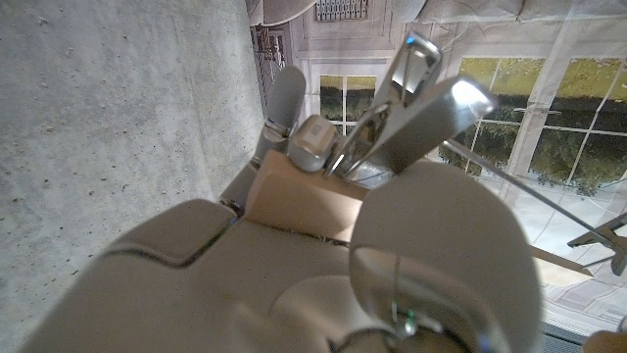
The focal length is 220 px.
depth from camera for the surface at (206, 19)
~577 mm
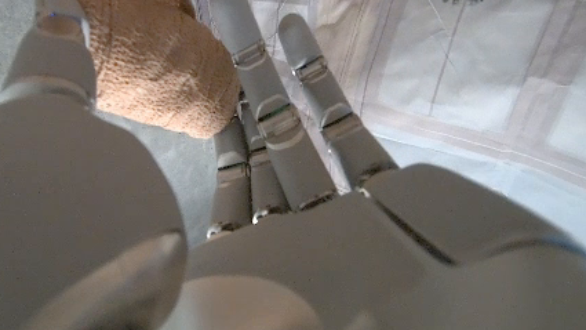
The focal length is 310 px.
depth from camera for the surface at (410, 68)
~470 mm
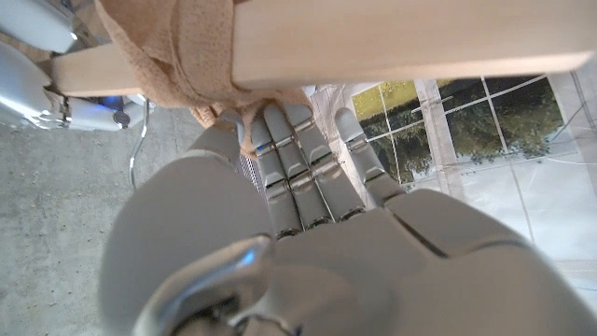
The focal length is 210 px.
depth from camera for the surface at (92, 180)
~592 mm
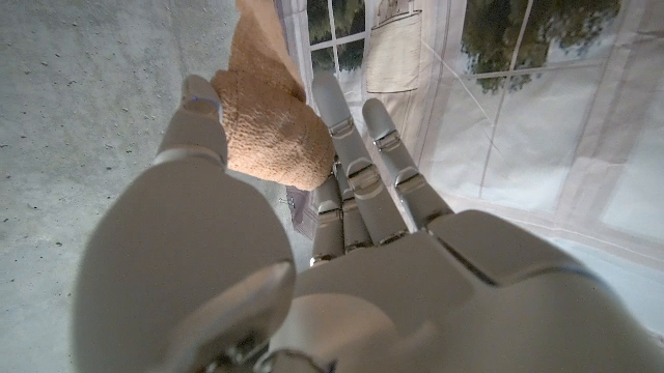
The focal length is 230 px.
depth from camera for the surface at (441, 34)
~361 mm
